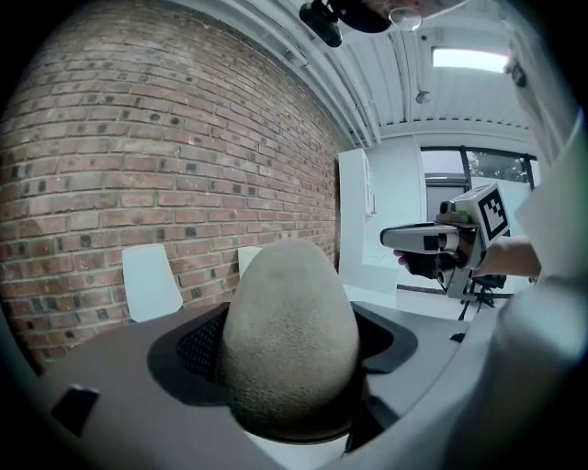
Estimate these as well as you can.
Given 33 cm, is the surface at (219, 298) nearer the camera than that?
No
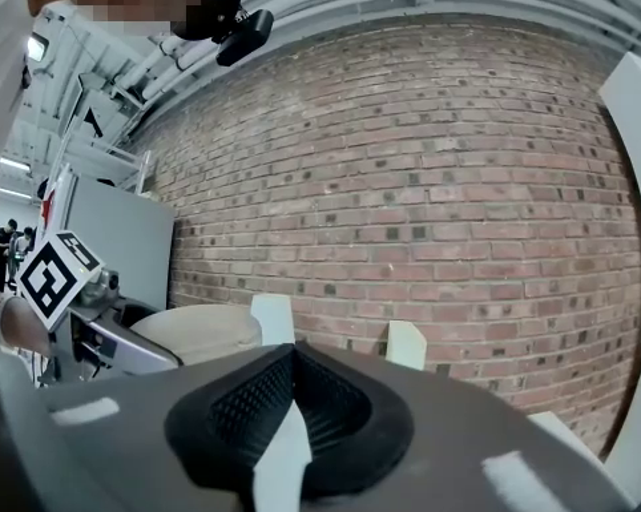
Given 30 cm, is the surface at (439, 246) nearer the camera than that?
No
